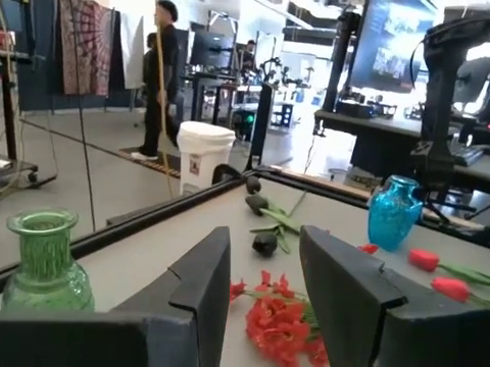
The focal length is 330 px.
### If the computer monitor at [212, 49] and the blue vase at [396, 208] were each packed in a box cut exactly to size, which box would the computer monitor go into, the bigger box or the smaller box?
the bigger box

### Scanned at equal distance, which of the computer monitor or the blue vase at [396, 208] would fill more pixels of a time-of-flight sensor's image?
the computer monitor

### If the blue vase at [396, 208] were knocked directly away from the computer monitor, would it slide toward the left or right edge of the picture?
right

### If this camera image were flipped horizontally once, which side of the round green vase at [49, 285] would the blue vase at [396, 208] be on: left or right?
left

### Scanning this photo from top to bottom, which of the computer monitor or the round green vase at [49, 285] do you reach last?
the round green vase

### Would it be correct to say the computer monitor sits farther from the lens than the round green vase at [49, 285]?
yes

